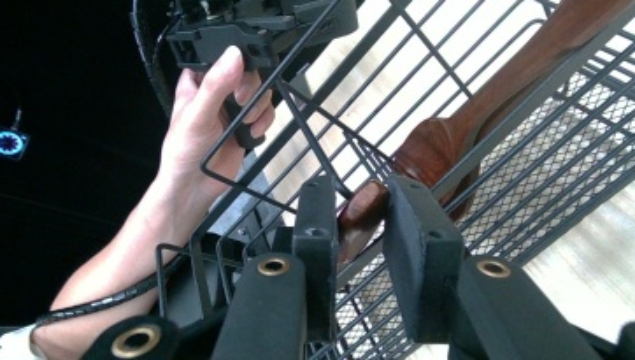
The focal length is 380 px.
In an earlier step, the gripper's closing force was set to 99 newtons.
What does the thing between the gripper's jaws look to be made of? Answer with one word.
Wood
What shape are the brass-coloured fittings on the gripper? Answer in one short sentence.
They are round rings with a hole in the middle.
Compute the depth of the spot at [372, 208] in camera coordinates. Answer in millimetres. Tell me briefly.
About 97 mm from the camera.
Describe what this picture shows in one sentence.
Black gripper jaws are around the end of a reddish-brown wooden item by a black wire rack, while a person's hand holds a black device nearby.
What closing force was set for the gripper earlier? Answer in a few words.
99 newtons
